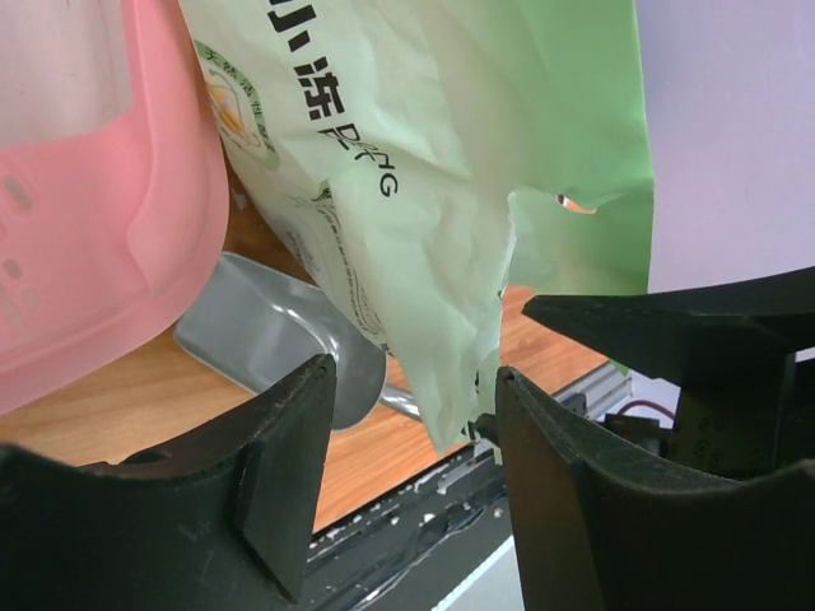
Suppose a robot drags the grey metal scoop at (259, 321) a little to the left. Relative to the image, is that toward the centre or away from the centre?
=> away from the centre
During a right-to-left gripper sweep in the camera's view, is the grey metal scoop at (259, 321) reached before or after the gripper's present spot?
=> after
